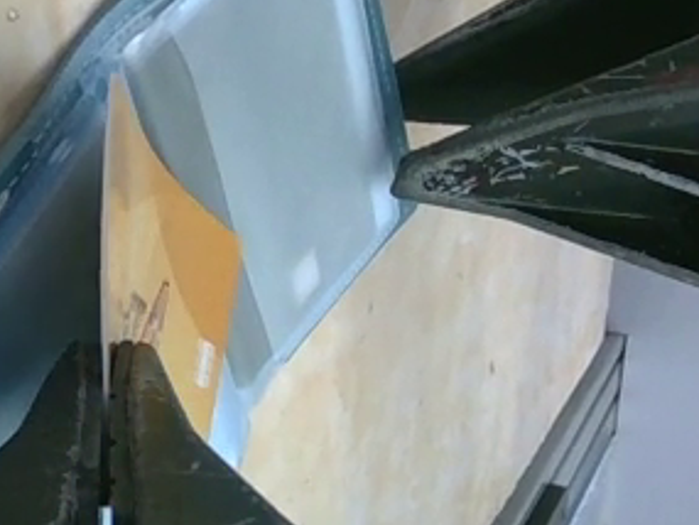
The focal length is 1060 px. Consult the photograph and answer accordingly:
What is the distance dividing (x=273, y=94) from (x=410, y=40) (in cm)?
11.8

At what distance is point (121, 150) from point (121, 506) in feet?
0.24

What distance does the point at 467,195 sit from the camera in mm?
244

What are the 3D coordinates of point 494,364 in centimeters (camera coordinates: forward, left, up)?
(46.3, -5.6, -4.2)

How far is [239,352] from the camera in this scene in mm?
212

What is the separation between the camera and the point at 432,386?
382 millimetres

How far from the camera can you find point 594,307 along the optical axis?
690 millimetres

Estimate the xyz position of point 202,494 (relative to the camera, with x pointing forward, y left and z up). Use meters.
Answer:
(0.090, 0.013, -0.020)

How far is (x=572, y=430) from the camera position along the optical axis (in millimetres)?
672

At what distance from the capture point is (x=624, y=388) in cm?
82.3

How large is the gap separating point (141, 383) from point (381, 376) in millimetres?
209

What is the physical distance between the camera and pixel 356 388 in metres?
0.31

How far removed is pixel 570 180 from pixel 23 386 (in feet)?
0.46

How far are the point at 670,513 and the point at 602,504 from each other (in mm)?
50

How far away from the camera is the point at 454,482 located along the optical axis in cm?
43.3

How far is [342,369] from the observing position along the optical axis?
0.30m

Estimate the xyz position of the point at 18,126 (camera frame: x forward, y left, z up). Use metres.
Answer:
(0.149, 0.048, 0.020)
